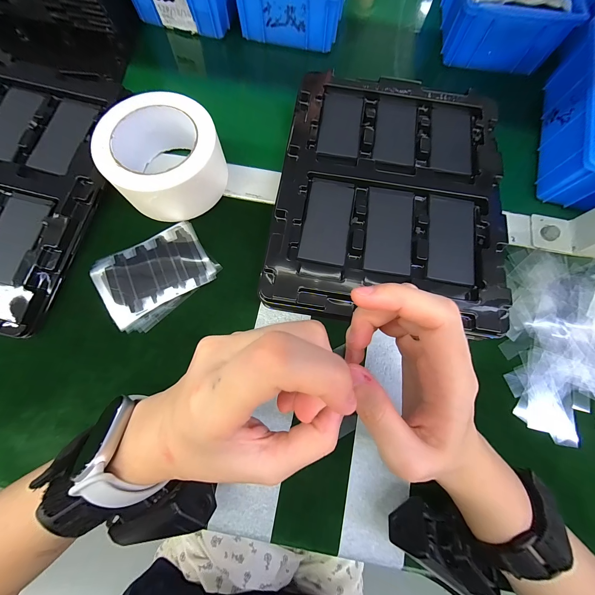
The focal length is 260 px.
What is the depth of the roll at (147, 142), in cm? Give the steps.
Edge pixels: (91, 157), (224, 157)
Real size ≈ 13.8 cm
Size in the image = 224 - 91 = 133 px
Distance = focal length · real size / size in the image = 260 · 13.8 / 133 = 27.0 cm
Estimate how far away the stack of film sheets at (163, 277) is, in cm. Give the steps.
Edge pixels: (110, 318), (219, 263)
Real size ≈ 12.3 cm
Size in the image = √((219 - 110)² + (318 - 263)²) = 122 px
Distance = focal length · real size / size in the image = 260 · 12.3 / 122 = 26.2 cm
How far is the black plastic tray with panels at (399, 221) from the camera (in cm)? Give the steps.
Edge pixels: (329, 71), (329, 317)
Real size ≈ 25.8 cm
Size in the image = 317 - 71 = 246 px
Distance = focal length · real size / size in the image = 260 · 25.8 / 246 = 27.3 cm
